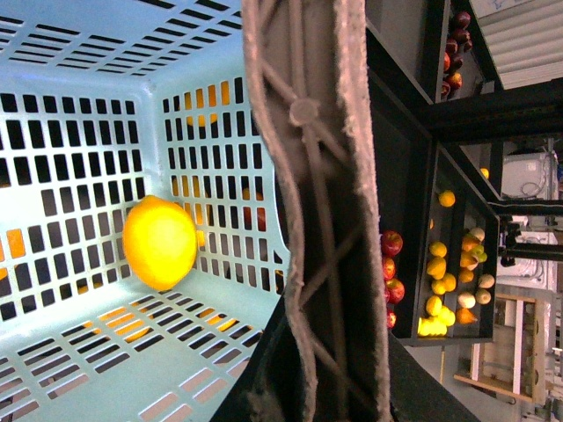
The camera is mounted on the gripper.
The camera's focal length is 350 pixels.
What would you say the width of the lemon near (159, 243) is?
1: 319 millimetres
2: 652 millimetres
3: 156 millimetres
4: 77 millimetres
4
What's the distance to the lemon near (159, 243) from the camera position?
1: 213 millimetres
2: 151 millimetres
3: 301 millimetres
3
